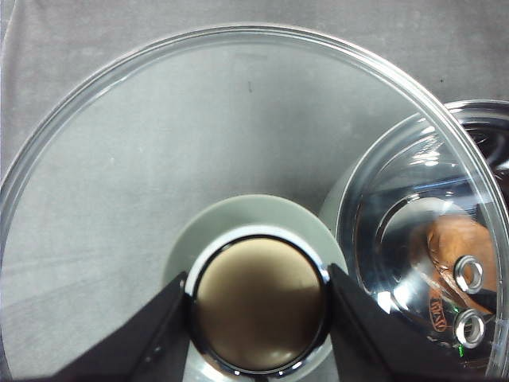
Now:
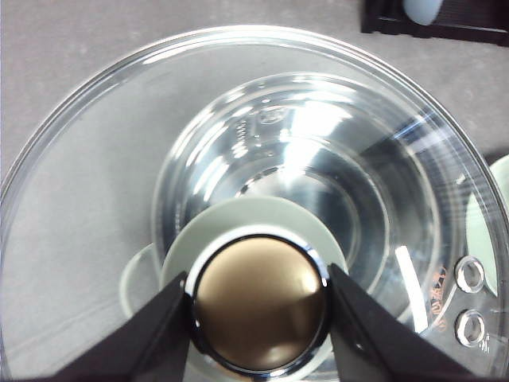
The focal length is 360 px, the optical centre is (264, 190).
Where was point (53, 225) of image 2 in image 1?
[206, 182]
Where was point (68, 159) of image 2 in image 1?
[233, 126]
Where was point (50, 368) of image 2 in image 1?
hidden
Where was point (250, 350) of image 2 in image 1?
moved
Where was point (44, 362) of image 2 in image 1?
hidden
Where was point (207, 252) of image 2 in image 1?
moved
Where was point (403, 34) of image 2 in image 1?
out of view
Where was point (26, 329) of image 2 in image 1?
[161, 267]
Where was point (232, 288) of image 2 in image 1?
moved
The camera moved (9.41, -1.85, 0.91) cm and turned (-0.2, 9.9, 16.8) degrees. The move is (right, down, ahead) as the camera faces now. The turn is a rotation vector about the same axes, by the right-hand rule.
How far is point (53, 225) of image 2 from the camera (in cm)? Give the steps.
In image 1: (206, 182)
Lens distortion: small
Corrected for the turn = (206, 182) rotated by (0.2, -9.9, -16.8) degrees = (141, 208)
Parallax in x = 141 - 53 = 88 px
Pixels from centre = 141 - 264 = -123 px
Depth = (focal length · move right - pixels from centre · move ahead) / parallax = (360 · 9.41 - (-123) · 0.91) / 88 = (3387.6 - (-111.93)) / 88 = 3499.53 / 88 = 39.8 cm
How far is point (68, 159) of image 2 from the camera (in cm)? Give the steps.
In image 1: (233, 126)
Lens distortion: small
Corrected for the turn = (233, 126) rotated by (0.2, -9.9, -16.8) degrees = (151, 144)
Parallax in x = 151 - 68 = 83 px
Pixels from centre = 151 - 264 = -113 px
Depth = (focal length · move right - pixels from centre · move ahead) / parallax = (360 · 9.41 - (-113) · 0.91) / 83 = (3387.6 - (-102.83)) / 83 = 3490.43 / 83 = 42.1 cm
